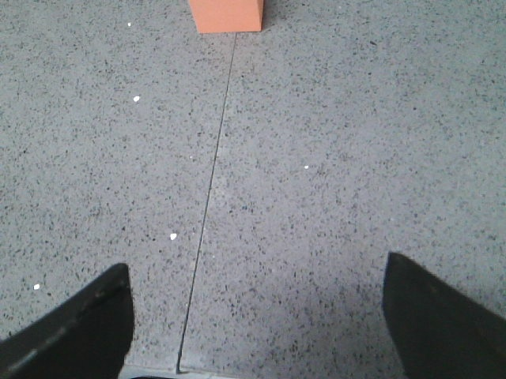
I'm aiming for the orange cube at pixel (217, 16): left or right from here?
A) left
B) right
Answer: A
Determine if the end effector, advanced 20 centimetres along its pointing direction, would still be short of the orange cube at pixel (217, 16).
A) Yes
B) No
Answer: A
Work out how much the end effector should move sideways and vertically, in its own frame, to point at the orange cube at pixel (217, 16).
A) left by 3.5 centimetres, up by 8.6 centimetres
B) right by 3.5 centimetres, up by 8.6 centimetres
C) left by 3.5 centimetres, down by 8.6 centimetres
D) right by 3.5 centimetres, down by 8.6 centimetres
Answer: A
